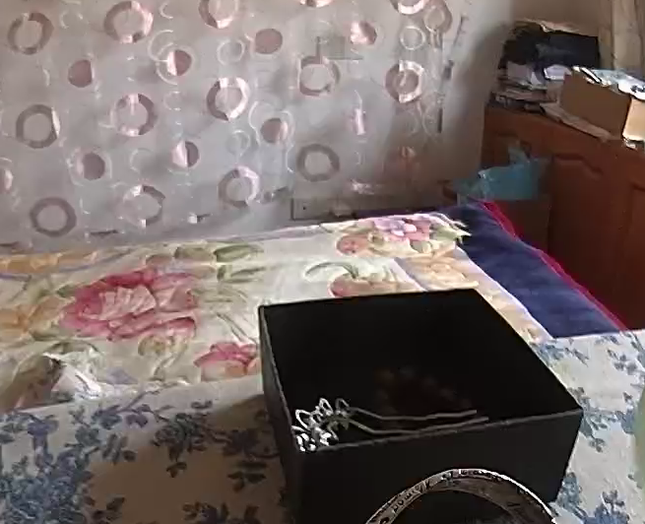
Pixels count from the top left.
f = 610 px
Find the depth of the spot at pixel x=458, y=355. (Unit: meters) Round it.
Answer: 0.35 meters
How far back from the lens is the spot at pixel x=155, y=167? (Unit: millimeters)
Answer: 2019 millimeters
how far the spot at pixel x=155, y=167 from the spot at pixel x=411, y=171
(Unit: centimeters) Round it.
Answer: 92 centimeters
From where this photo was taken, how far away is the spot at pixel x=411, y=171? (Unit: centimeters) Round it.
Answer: 224 centimeters
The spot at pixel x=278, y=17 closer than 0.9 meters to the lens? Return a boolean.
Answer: False
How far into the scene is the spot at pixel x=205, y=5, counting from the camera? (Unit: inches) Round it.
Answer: 74 inches
